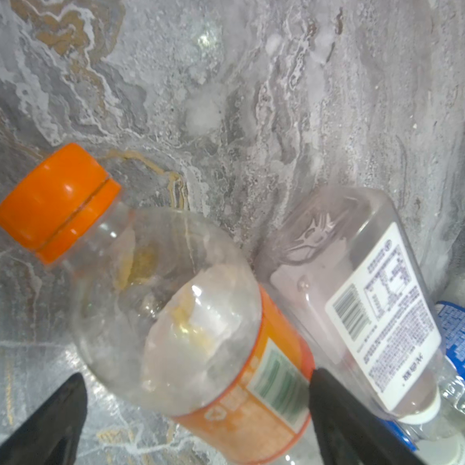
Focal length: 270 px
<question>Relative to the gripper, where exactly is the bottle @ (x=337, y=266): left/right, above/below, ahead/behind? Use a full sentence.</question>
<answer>Expressed in the hand's own frame, the displacement to the bottle @ (x=337, y=266) is 62 mm right, 23 mm up and 36 mm forward.</answer>
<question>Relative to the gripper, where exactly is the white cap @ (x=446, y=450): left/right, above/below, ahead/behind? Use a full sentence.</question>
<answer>Expressed in the hand's own frame, the displacement to the white cap @ (x=446, y=450) is 196 mm right, 149 mm down and 52 mm forward.</answer>
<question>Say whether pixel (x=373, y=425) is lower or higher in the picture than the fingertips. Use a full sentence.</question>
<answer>In the picture, pixel (x=373, y=425) appears lower than the fingertips.</answer>
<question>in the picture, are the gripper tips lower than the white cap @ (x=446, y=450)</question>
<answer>No.</answer>
